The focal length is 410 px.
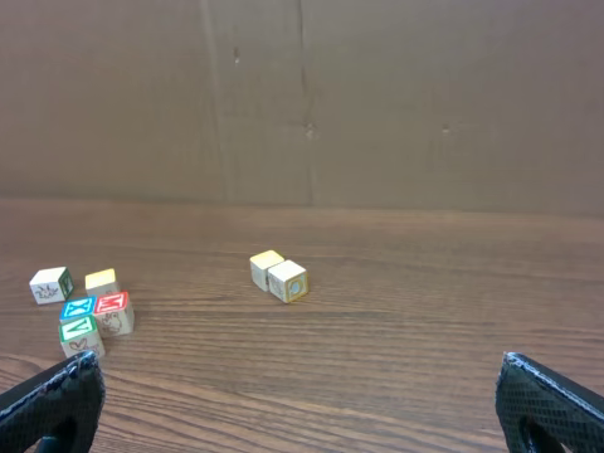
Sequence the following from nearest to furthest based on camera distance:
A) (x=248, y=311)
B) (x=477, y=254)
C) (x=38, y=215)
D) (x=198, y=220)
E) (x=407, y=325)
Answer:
(x=407, y=325) < (x=248, y=311) < (x=477, y=254) < (x=198, y=220) < (x=38, y=215)

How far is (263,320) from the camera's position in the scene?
406 millimetres

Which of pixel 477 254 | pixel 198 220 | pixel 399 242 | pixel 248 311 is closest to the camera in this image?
pixel 248 311

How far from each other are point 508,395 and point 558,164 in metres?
0.56

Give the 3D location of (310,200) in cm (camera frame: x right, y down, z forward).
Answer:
(1.3, -4.2, 65.9)

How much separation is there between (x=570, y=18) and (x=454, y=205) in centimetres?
26.5

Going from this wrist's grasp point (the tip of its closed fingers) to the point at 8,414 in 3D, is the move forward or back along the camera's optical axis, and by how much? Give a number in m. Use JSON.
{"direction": "back", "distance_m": 0.030}

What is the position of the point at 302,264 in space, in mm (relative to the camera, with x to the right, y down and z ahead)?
(1, 46, 496)

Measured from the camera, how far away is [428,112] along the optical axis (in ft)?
1.84

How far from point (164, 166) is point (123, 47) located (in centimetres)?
19.7

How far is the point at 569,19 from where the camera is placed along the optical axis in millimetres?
478

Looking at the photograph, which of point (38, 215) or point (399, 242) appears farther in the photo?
point (38, 215)

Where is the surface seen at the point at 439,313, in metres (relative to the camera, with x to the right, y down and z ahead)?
(0.133, 0.084, 0.395)

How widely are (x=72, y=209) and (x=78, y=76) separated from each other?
0.23 metres

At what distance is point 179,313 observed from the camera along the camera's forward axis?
42.5cm

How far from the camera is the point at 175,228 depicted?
24.42 inches

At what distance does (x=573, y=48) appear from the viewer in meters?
0.49

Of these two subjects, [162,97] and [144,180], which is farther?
[144,180]

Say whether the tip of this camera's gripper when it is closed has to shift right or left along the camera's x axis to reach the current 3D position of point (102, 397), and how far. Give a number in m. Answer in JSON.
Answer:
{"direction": "left", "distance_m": 0.046}

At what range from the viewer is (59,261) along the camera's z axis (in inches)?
21.64

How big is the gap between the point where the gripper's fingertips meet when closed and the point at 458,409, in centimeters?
25.3

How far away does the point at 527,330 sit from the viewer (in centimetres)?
36.6

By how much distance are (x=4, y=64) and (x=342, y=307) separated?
743 mm

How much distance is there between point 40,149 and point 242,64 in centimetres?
45.8

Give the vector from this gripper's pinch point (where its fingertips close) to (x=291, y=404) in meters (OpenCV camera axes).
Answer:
(-0.007, 0.102, 0.217)

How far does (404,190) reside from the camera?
614mm

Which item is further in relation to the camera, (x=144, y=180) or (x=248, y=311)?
(x=144, y=180)
